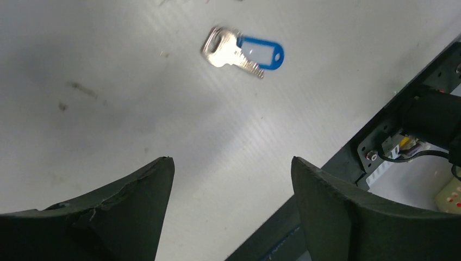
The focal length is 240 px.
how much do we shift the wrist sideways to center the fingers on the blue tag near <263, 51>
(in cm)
2.5 centimetres to the right

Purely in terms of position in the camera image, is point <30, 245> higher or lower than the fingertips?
lower

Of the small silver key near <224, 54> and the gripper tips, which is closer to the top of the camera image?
the small silver key near <224, 54>

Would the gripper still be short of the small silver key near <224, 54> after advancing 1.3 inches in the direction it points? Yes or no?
yes

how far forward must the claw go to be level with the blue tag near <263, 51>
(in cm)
8.9 centimetres

